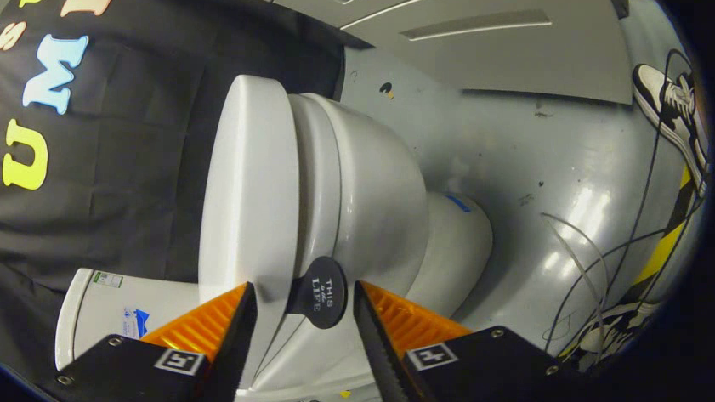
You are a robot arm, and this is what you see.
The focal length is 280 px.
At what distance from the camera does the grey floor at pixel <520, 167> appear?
Roughly 434 mm.
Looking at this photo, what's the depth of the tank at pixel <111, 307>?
Roughly 290 mm.
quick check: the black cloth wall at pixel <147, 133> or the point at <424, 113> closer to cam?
The point at <424, 113>.
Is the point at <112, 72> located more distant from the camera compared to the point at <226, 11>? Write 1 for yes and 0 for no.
0
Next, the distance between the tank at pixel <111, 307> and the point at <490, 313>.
Roughly 645 mm.
